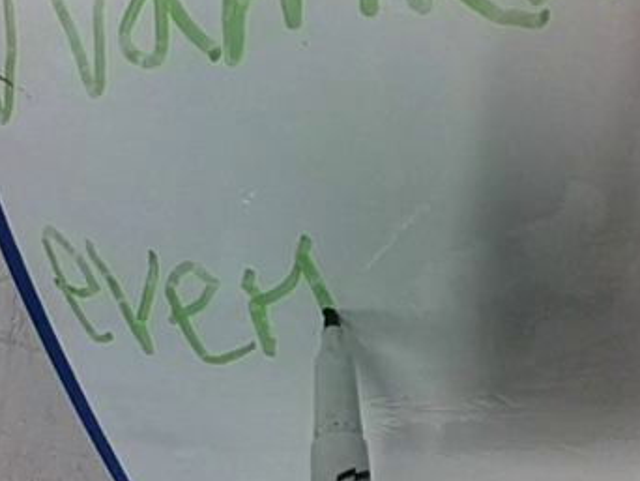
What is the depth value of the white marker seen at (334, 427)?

~0.109 m

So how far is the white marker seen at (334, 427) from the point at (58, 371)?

~0.105 m

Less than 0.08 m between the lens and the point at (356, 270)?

no

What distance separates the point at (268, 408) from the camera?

~0.161 m

